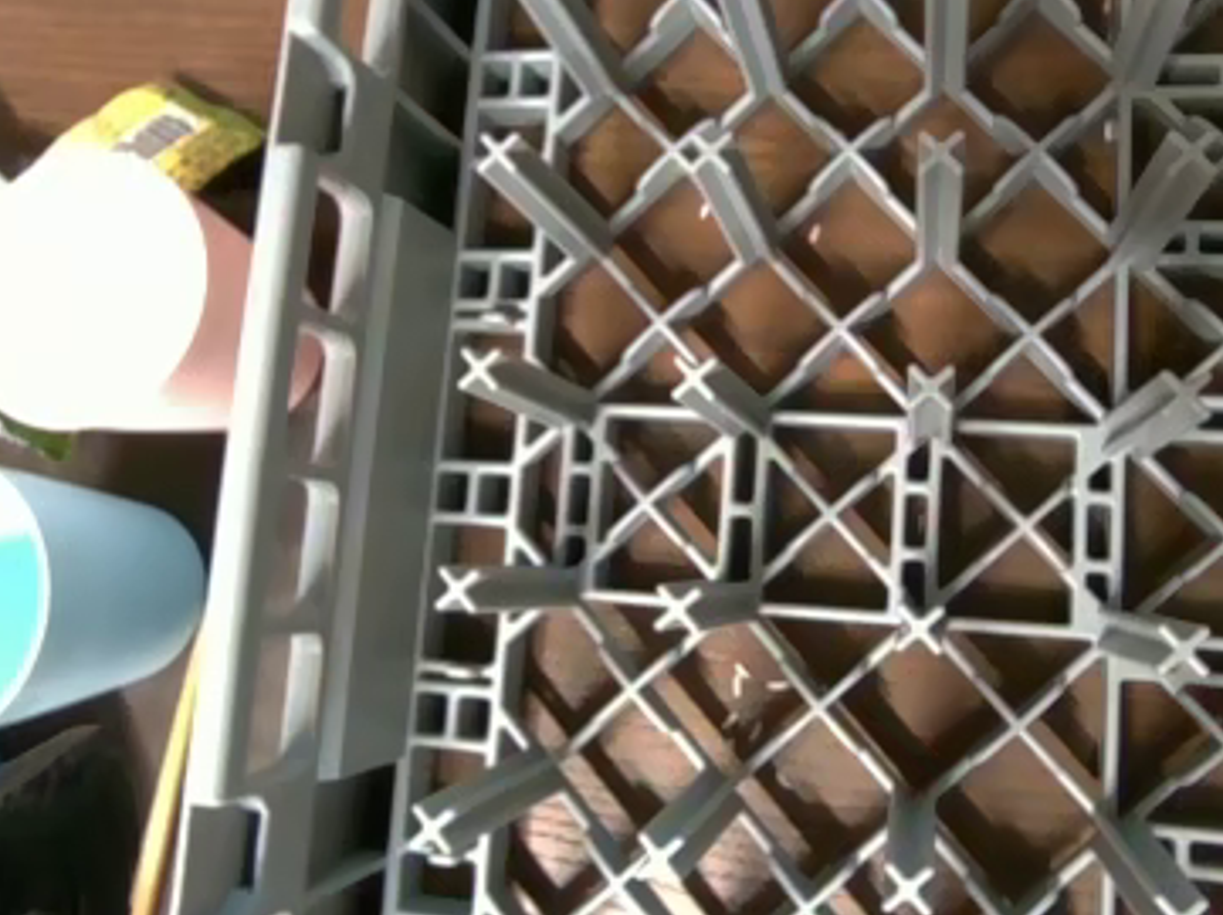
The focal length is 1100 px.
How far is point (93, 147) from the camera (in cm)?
36.5
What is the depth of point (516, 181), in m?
0.273
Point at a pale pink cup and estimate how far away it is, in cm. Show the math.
Location: (99, 282)
Edge pixels: (81, 428), (114, 152)
Apparent size = √((114 − 81)² + (428 − 152)²) = 278 px
Actual size ≈ 7.5 cm
Distance from the camera = focal length × actual size ÷ apparent size = 1100 × 7.5 ÷ 278 = 29.7 cm
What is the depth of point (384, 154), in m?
0.310
